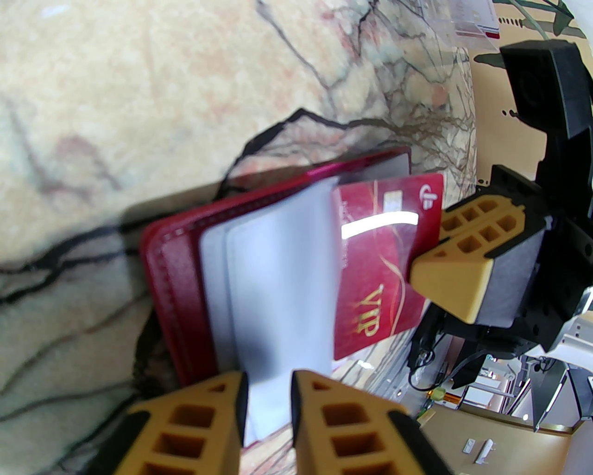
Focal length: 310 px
closer one (the cover at pixel <175, 278>, the dark red credit card at pixel <384, 259>):
cover
the point at <473, 178> camera range (mm):
440
distance the cover at pixel <175, 278> to the dark red credit card at pixel <384, 259> (mm):
88
the point at <414, 59> depth from viewpoint (mm):
170
depth of the point at <51, 437> (mm):
50
proximity winner the point at <414, 35> vs the point at <277, 385>:
point at <277, 385>
